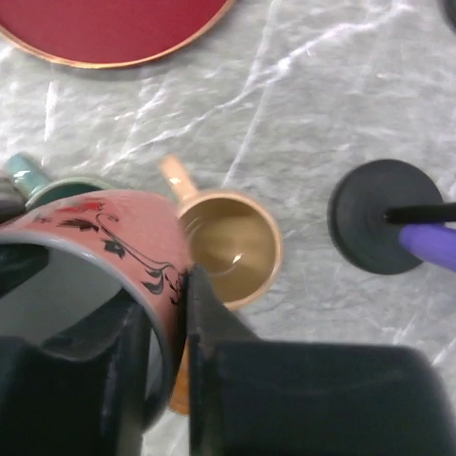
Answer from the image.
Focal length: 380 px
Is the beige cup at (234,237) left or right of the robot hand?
right
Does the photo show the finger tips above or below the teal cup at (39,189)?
Below
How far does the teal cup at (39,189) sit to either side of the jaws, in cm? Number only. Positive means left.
10.7
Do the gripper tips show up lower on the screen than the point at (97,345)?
No
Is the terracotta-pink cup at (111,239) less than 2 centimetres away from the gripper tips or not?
No
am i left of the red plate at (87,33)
No
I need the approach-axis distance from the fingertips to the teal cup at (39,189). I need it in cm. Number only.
12.5
